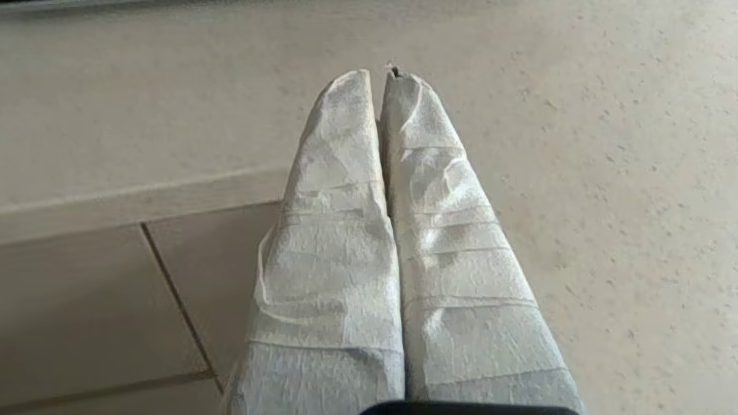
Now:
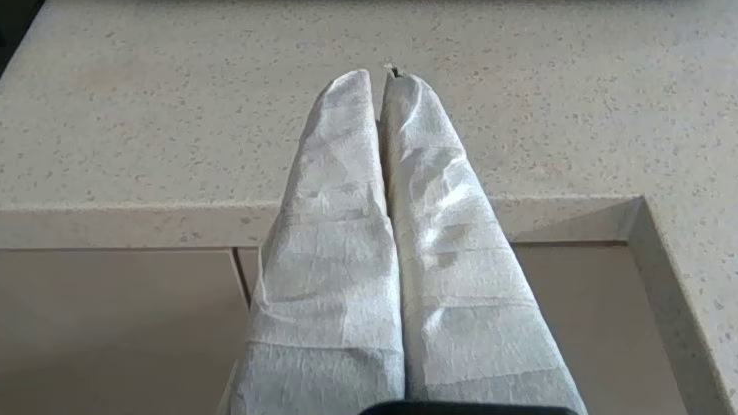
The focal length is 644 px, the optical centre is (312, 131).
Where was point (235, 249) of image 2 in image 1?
[143, 224]
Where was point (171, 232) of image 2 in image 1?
[88, 218]
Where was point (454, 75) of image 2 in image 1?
[303, 59]
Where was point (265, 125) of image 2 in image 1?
[154, 120]
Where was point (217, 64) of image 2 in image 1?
[105, 71]
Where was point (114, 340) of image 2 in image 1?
[48, 316]
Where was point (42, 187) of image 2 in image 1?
out of view
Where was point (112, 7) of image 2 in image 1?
out of view
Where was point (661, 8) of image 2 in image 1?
out of view
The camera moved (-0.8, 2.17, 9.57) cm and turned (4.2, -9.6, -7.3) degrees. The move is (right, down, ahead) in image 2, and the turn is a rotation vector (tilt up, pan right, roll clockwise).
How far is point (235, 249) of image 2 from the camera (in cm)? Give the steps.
Match in image 1: (143, 224)
Lens distortion: small
Without the rotation = (143, 224) rotated by (-4.2, 9.6, 7.3) degrees = (240, 254)
Disparity in x = 240 - 235 = 5 px, too small to triangulate
Depth: about 38.9 cm
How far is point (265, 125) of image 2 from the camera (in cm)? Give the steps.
Match in image 1: (154, 120)
Lens distortion: small
Without the rotation = (154, 120) rotated by (-4.2, 9.6, 7.3) degrees = (264, 154)
Disparity in y = 154 - 125 = 29 px
Pixels from centre = 154 - 131 = 23 px
Depth = (focal length * move down - pixels from centre * move ahead) / disparity = (644 * 2.17 - 23 * 9.57) / 29 = (1397.48 - 220.11) / 29 = 1177.37 / 29 = 40.6 cm
